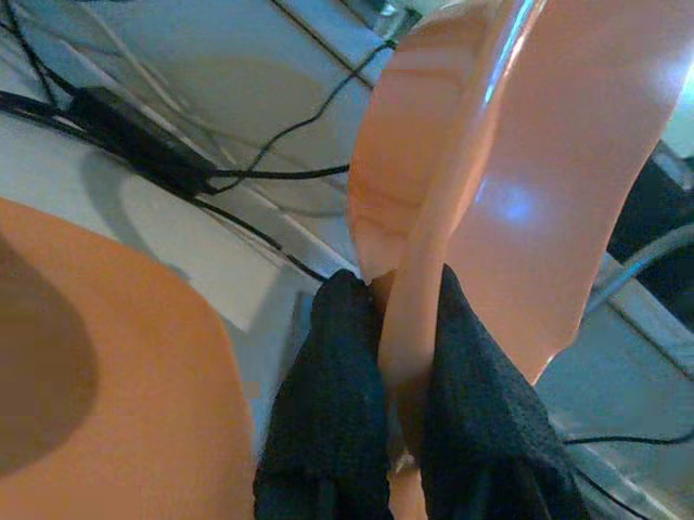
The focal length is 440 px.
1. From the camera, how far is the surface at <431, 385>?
approximately 65 mm
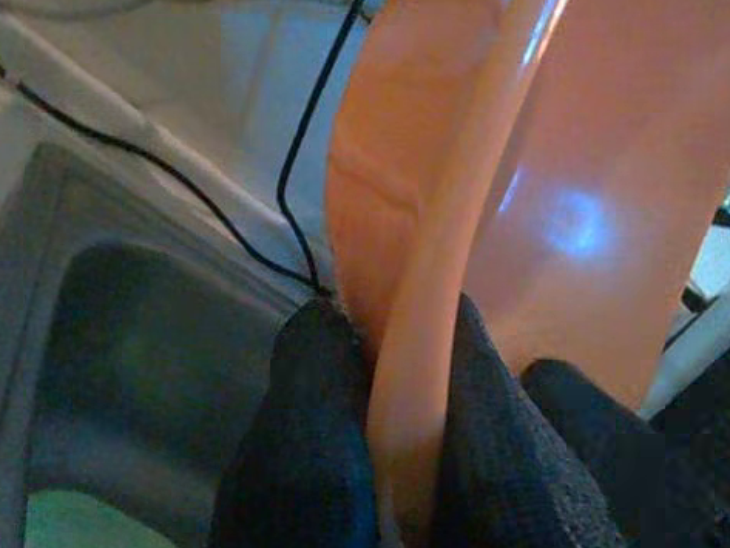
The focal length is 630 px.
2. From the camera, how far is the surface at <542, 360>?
approximately 202 mm
